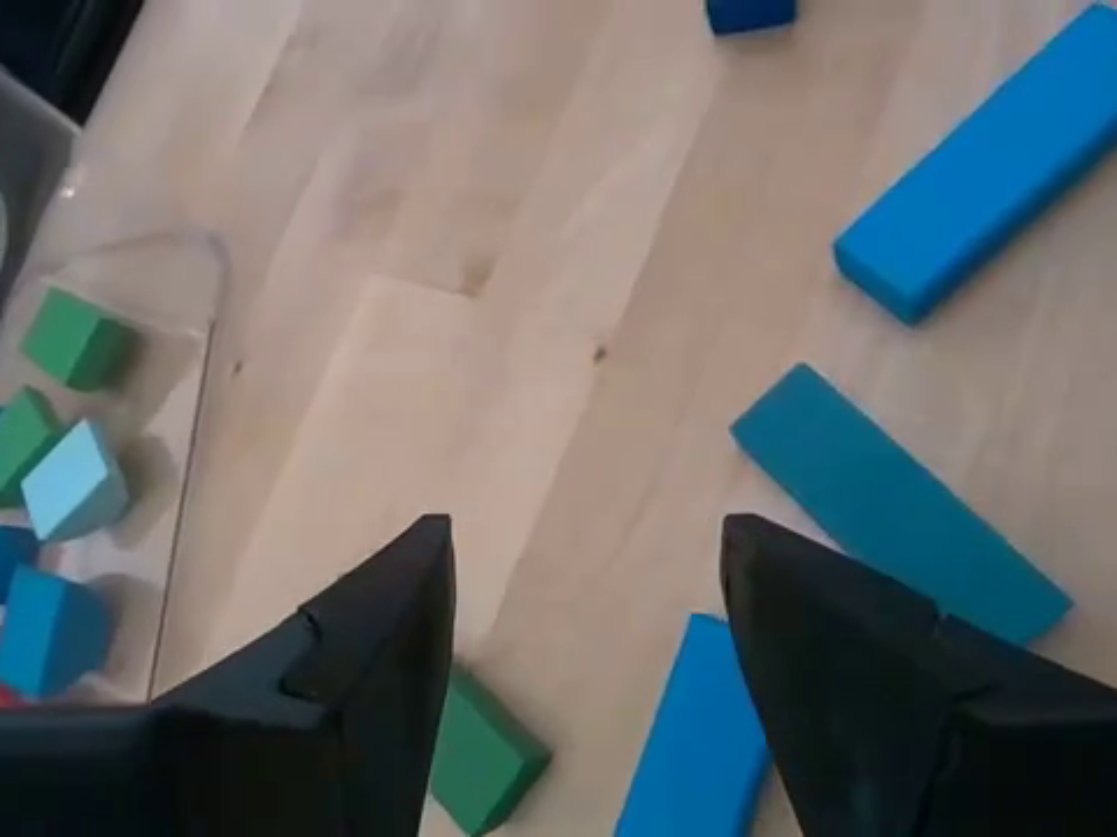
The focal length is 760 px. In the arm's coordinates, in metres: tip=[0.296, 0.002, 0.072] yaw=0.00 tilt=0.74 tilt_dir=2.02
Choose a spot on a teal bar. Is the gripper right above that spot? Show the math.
Teal bar: at (892, 501)
Spot straight below the gripper: (687, 602)
Error right in the image ≈ 0.048 m
Error up in the image ≈ 0.019 m
Image right, in the arm's axes = (cos(yaw), sin(yaw)) = (cos(0.00), sin(0.00)) = (1.000, 0.000)
Image up, in the arm's axes = (-sin(yaw), cos(yaw)) = (0.000, 1.000)
Move = error right * image right + error up * image up = 0.048 * (1.000, 0.000) + 0.019 * (0.000, 1.000) = (0.048, 0.019) m
Goal = tip + move = (0.296, 0.002) + (0.048, 0.019) = (0.344, 0.021) m
Length of the move = sqrt(0.048^2 + 0.019^2) = 0.052 m
Lined up (within 0.02 m)? 0.052 >= 0.02, so no
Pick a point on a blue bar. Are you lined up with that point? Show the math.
Blue bar: at (687, 726)
Spot straight below the gripper: (687, 602)
Error right in the image ≈ 0.000 m
Error up in the image ≈ -0.028 m
Image right, in the arm's axes = (cos(yaw), sin(yaw)) = (cos(0.00), sin(0.00)) = (1.000, 0.000)
Image up, in the arm's axes = (-sin(yaw), cos(yaw)) = (0.000, 1.000)
Move = error right * image right + error up * image up = 0.000 * (1.000, 0.000) + (-0.028) * (0.000, 1.000) = (0.000, -0.028) m
Goal = tip + move = (0.296, 0.002) + (0.000, -0.028) = (0.296, -0.026) m
Length of the move = sqrt(0.000^2 + (-0.028)^2) = 0.028 m
Lined up (within 0.02 m)? 0.028 >= 0.02, so no
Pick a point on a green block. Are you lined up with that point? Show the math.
Green block: at (478, 745)
Spot straight below the gripper: (687, 602)
Error right in the image ≈ -0.052 m
Error up in the image ≈ -0.034 m
Image right, in the arm's axes = (cos(yaw), sin(yaw)) = (cos(0.00), sin(0.00)) = (1.000, 0.000)
Image up, in the arm's axes = (-sin(yaw), cos(yaw)) = (0.000, 1.000)
Move = error right * image right + error up * image up = -0.052 * (1.000, 0.000) + (-0.034) * (0.000, 1.000) = (-0.052, -0.034) m
Goal = tip + move = (0.296, 0.002) + (-0.052, -0.034) = (0.244, -0.032) m
Length of the move = sqrt((-0.052)^2 + (-0.034)^2) = 0.062 m
Lined up (within 0.02 m)? 0.062 >= 0.02, so no
